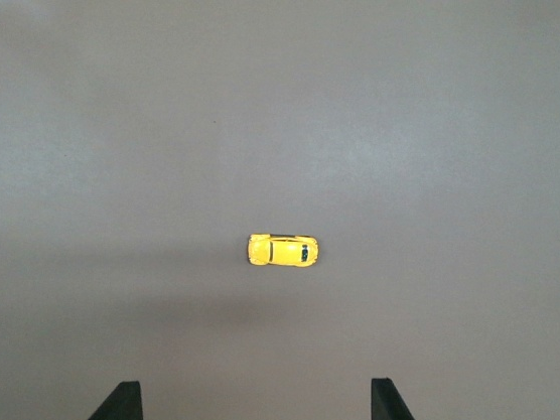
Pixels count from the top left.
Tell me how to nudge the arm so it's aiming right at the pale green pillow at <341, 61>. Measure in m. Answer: not in frame
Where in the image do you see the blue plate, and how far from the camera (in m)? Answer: not in view
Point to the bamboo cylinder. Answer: not in frame
